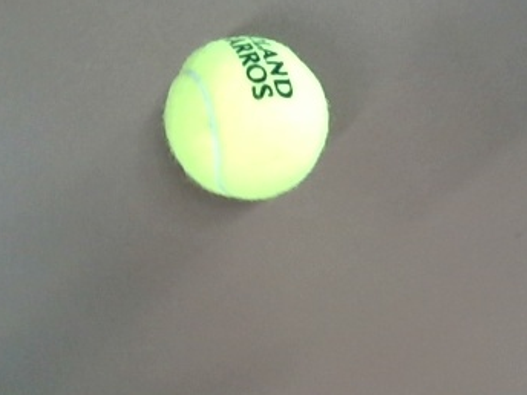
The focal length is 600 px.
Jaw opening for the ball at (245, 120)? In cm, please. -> I'd say 6.6 centimetres.
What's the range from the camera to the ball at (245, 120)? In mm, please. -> It's roughly 227 millimetres from the lens.
